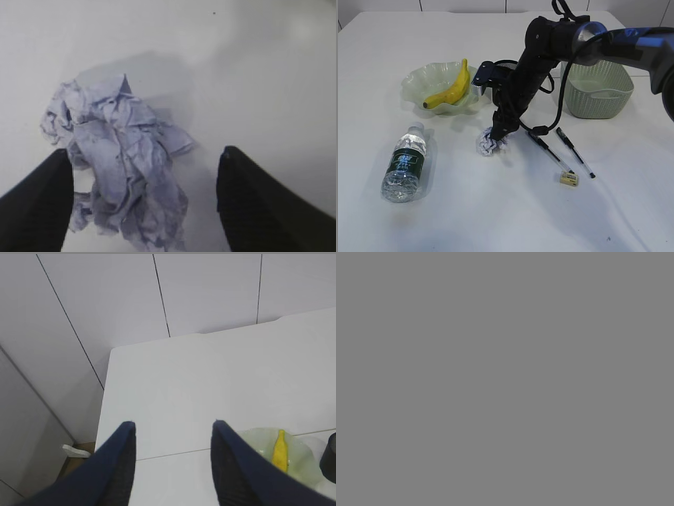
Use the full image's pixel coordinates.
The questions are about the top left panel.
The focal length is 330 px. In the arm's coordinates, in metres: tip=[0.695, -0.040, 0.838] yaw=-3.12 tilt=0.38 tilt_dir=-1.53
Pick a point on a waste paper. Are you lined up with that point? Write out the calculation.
Waste paper: pixel (119, 164)
Going straight down, the gripper lands at: (142, 157)
Offset right in the image ≈ -0.008 m
Offset up in the image ≈ -0.002 m
Image right, in the arm's axes = (cos(yaw), sin(yaw)) = (cos(-3.12), sin(-3.12)) = (-1.000, -0.022)
Image up, in the arm's axes = (-sin(yaw), cos(yaw)) = (0.022, -1.000)
Move = offset right * image right + offset up * image up = -0.008 * (-1.000, -0.022) + (-0.002) * (0.022, -1.000) = (0.008, 0.002) m
New position = tip + move = (0.695, -0.040) + (0.008, 0.002) = (0.703, -0.038) m
Length of the move = sqrt(0.008^2 + 0.002^2) = 0.008 m
Lined up (within 0.02 m)? 0.008 < 0.02, so yes
